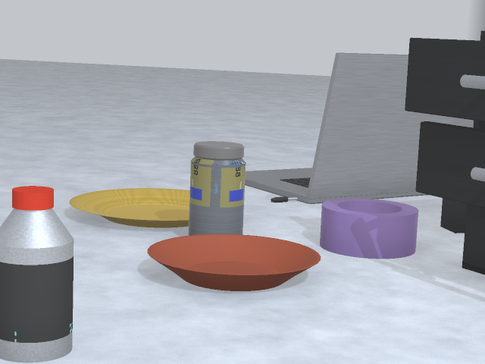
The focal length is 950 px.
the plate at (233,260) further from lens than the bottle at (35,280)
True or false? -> True
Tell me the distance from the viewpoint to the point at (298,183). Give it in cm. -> 147.3 centimetres
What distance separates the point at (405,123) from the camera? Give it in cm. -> 140.4 centimetres
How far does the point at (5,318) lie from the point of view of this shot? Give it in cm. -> 68.4 centimetres
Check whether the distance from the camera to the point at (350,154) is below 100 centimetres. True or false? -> False
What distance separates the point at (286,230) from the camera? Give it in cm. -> 117.8 centimetres
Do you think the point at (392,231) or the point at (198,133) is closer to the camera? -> The point at (392,231)
